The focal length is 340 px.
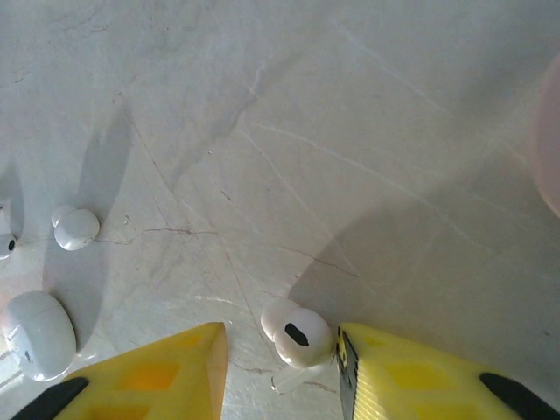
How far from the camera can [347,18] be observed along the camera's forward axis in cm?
7.9

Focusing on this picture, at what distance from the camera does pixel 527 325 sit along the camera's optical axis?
7.2 cm

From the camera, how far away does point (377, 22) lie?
0.07 meters

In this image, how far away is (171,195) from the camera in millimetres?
124

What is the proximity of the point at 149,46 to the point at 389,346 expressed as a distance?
116mm

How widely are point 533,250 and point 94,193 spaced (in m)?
0.16

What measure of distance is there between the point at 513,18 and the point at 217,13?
7.3 centimetres

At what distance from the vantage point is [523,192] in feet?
0.22

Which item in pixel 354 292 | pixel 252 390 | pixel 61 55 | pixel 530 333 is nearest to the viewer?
pixel 530 333

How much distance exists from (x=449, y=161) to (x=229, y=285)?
7.7 cm

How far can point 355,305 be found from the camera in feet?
0.30

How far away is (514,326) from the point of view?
2.87 inches

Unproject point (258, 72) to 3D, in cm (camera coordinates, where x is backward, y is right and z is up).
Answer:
(-9.4, -0.5, 3.8)

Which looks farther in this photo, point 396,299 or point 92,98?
point 92,98

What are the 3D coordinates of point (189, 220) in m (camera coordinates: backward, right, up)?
(-0.121, -0.030, -0.003)

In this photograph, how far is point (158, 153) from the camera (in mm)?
123

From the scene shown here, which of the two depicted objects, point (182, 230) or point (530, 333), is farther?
point (182, 230)

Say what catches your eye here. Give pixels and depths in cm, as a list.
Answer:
- closed case (39, 335): 17.4 cm
- table (367, 130): 8.1 cm
- loose earbud (297, 335): 8.9 cm
